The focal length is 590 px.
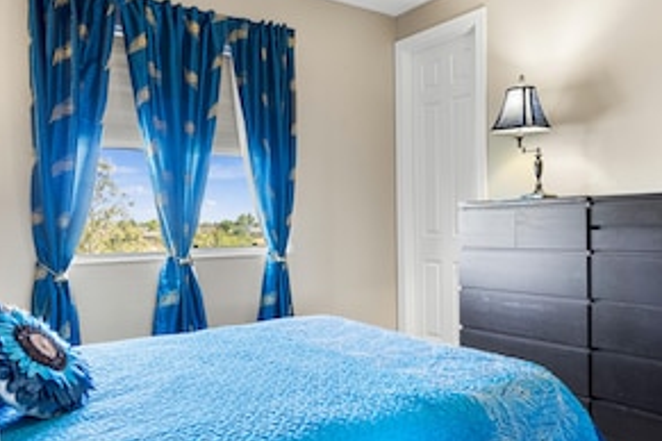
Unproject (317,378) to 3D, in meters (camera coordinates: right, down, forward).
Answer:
(-0.04, 0.46, 1.72)

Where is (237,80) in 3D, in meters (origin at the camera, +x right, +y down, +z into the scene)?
(-0.60, -0.91, 3.89)

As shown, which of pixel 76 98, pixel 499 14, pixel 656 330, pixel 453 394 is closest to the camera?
pixel 453 394

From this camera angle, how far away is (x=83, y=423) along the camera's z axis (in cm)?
142

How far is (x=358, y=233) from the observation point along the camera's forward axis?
445cm

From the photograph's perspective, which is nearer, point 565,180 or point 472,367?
point 472,367

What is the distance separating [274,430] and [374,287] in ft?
10.7

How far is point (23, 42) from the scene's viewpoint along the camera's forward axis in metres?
3.22

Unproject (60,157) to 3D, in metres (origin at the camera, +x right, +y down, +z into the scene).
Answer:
(-1.45, -0.34, 3.23)

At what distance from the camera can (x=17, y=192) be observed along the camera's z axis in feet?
10.4

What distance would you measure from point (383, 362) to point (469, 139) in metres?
2.62

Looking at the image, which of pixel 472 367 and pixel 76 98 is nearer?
pixel 472 367

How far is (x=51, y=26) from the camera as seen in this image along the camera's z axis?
3226mm

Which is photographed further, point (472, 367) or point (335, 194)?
point (335, 194)

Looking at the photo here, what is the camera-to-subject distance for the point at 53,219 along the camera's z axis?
10.5 ft

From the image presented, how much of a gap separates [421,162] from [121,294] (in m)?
2.34

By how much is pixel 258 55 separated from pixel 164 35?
62cm

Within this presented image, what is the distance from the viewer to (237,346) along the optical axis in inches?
86.3

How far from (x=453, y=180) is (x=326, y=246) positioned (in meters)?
1.03

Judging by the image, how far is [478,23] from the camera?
13.1ft

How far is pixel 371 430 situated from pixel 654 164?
2446mm

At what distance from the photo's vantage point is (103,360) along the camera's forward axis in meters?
2.07

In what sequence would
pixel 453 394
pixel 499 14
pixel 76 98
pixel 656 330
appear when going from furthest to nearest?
1. pixel 499 14
2. pixel 76 98
3. pixel 656 330
4. pixel 453 394
